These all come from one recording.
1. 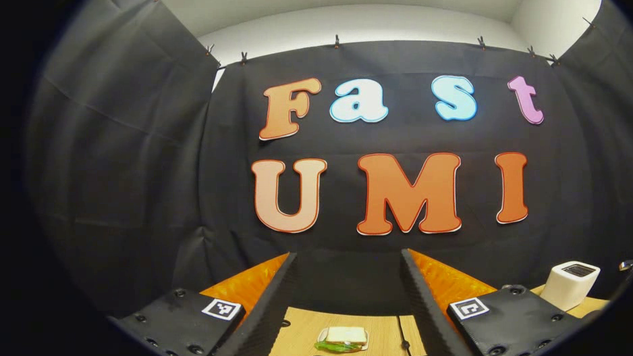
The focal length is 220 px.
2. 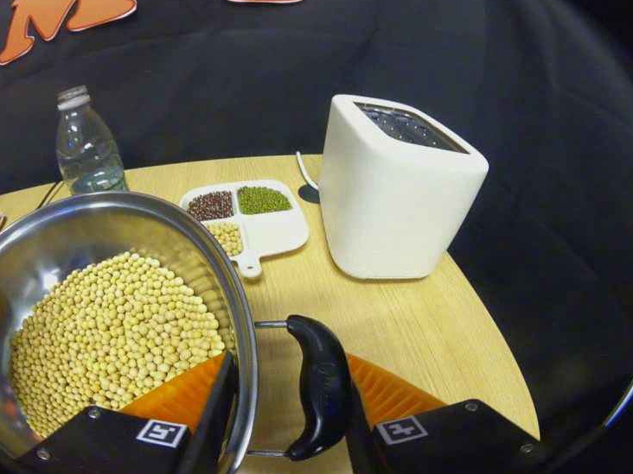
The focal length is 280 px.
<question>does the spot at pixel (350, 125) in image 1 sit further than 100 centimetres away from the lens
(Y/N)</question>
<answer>N</answer>
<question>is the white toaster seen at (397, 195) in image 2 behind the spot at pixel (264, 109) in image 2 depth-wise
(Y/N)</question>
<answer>N</answer>
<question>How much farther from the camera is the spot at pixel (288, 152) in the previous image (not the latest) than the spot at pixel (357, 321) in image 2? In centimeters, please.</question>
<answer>56.4 centimetres</answer>
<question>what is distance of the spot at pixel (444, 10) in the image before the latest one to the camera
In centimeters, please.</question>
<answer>134.8 centimetres</answer>
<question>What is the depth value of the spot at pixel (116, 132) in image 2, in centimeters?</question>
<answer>43.5 centimetres</answer>
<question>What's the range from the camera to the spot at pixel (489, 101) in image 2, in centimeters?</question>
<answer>54.8 centimetres</answer>
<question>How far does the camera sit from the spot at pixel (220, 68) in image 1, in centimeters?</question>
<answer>105.2 centimetres</answer>
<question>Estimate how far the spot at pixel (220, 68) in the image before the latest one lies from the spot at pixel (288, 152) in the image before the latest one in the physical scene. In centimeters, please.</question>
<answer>81.2 centimetres</answer>
